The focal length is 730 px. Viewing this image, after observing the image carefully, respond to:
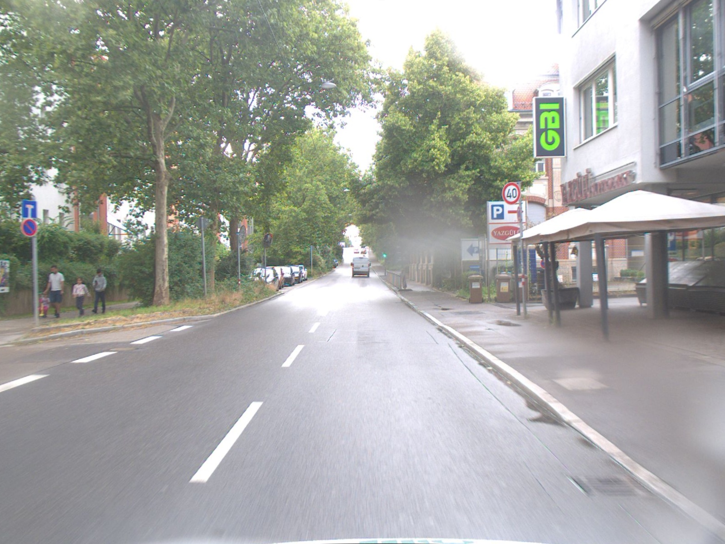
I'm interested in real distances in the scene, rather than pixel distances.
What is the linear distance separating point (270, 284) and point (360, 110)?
10380mm

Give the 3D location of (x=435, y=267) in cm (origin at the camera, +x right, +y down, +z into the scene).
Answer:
(455, -28, 4553)

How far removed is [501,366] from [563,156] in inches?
516

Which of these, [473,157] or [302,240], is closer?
[473,157]

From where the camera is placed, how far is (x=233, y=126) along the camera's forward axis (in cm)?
3089

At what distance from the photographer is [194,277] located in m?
26.4

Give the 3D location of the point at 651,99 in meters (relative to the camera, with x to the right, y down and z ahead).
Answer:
(6.40, -3.65, 16.07)

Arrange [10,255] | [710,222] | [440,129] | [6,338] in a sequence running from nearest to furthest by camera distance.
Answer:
1. [710,222]
2. [6,338]
3. [10,255]
4. [440,129]

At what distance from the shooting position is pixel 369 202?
1615 inches

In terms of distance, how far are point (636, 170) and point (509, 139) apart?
82.9 feet

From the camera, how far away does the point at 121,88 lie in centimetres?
1874

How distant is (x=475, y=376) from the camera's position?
10370 mm

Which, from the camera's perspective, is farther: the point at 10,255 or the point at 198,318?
the point at 10,255

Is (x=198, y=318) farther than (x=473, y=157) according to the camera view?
No

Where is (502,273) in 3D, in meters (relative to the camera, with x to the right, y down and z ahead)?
(5.59, 0.04, 29.08)

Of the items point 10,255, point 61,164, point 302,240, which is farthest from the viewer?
point 302,240

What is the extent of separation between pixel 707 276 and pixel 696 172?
3.16m

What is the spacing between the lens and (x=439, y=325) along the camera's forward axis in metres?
19.2

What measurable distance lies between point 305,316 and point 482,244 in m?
14.6

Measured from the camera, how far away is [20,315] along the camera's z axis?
85.6 feet

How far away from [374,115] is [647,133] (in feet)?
85.7

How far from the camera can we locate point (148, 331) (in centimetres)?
1786

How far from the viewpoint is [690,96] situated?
15.1 metres
